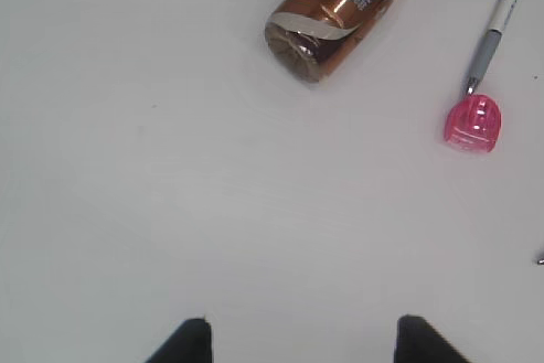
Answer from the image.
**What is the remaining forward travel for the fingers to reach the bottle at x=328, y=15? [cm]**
27.9 cm

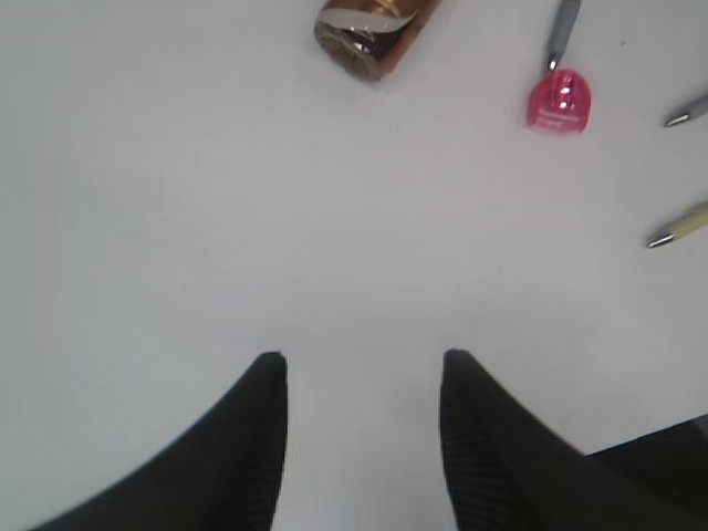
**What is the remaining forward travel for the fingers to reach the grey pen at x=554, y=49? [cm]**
28.9 cm

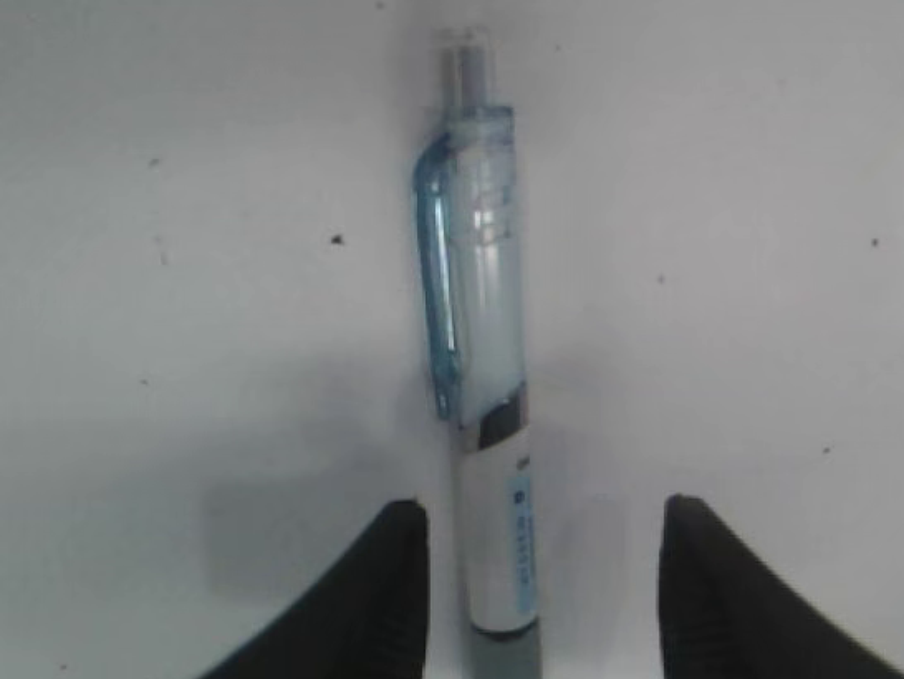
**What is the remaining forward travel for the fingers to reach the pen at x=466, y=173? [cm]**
1.8 cm

